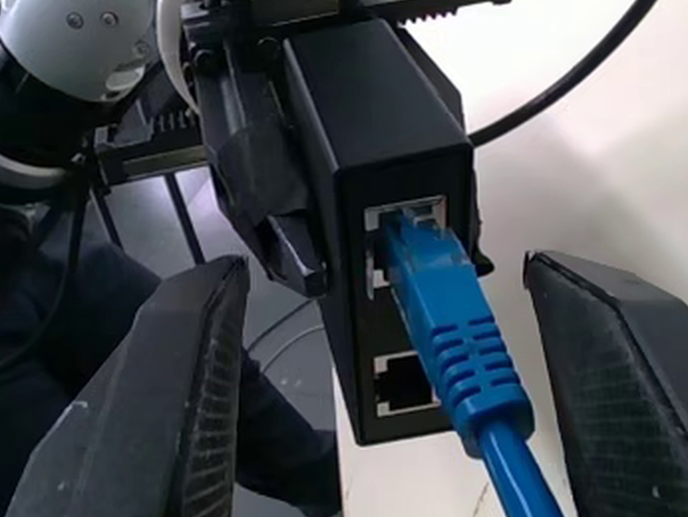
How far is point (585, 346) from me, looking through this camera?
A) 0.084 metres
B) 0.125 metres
A) 0.084 metres
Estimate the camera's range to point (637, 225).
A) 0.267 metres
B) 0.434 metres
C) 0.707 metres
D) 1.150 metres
A) 0.267 metres
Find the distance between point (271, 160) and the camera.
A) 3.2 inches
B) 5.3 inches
B) 5.3 inches
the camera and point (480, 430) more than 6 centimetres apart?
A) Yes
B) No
A) Yes
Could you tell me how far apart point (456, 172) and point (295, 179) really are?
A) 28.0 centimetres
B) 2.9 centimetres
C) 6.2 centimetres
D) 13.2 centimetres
B) 2.9 centimetres
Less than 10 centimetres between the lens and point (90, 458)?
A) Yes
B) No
A) Yes
